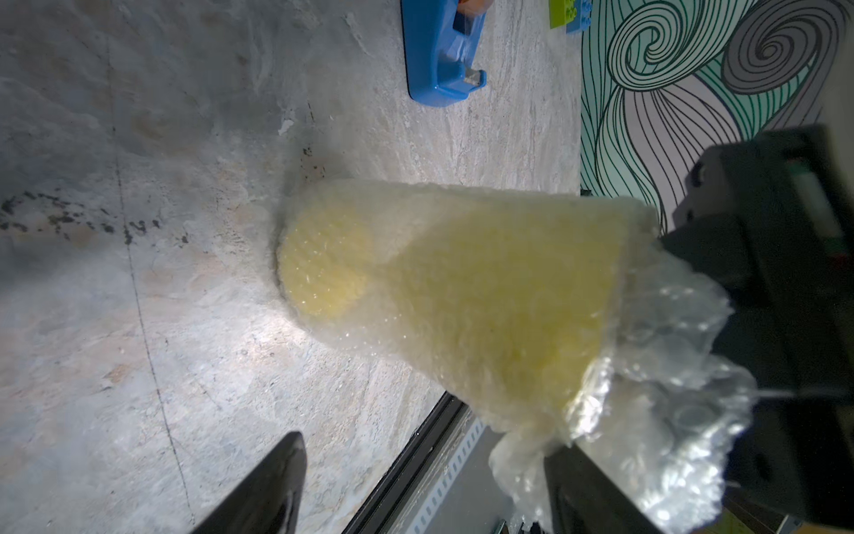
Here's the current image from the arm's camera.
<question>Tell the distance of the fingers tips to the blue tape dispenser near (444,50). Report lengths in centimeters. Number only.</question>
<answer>24.1</answer>
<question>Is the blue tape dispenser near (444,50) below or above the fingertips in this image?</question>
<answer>above</answer>
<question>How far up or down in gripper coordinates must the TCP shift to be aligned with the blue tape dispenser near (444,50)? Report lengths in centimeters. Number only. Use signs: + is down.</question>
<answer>-12.5</answer>
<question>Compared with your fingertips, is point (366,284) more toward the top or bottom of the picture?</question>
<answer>top</answer>
